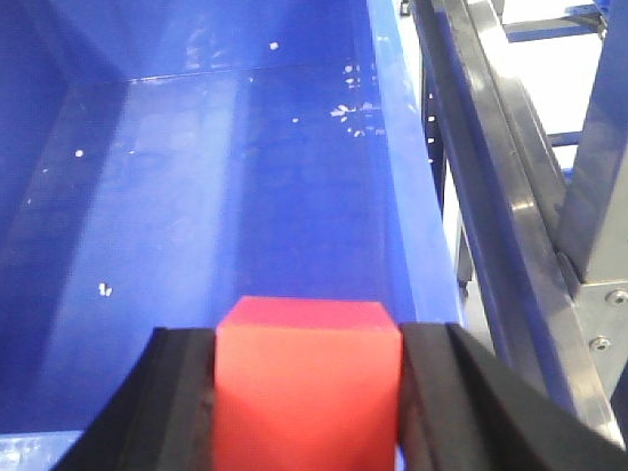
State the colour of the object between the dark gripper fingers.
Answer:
The object between the gripper fingers is red.
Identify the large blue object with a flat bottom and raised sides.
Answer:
A blue plastic bin
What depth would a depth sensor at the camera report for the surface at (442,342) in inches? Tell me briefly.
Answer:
Maybe 4.1 in.
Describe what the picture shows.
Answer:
A red block sits between dark gripper fingers above an otherwise empty-looking blue bin with scuff marks, next to a metal frame on the right.
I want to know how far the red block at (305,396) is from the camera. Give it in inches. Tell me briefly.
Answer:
4.0 in.
